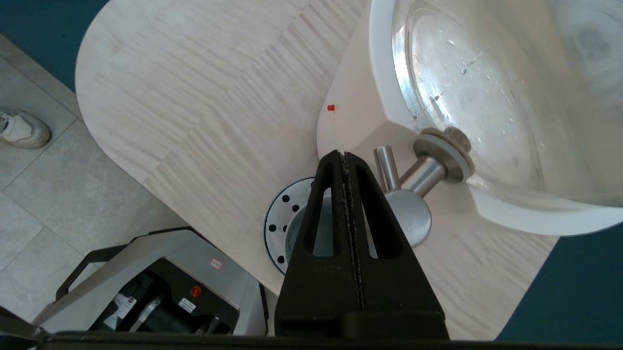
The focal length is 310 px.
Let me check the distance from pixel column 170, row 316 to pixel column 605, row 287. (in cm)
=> 109.0 cm
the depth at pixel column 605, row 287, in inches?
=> About 27.5 in from the camera.
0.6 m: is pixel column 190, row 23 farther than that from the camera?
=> no
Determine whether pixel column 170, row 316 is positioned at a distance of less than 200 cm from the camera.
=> yes
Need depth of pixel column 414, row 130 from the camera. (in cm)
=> About 15.7 cm.
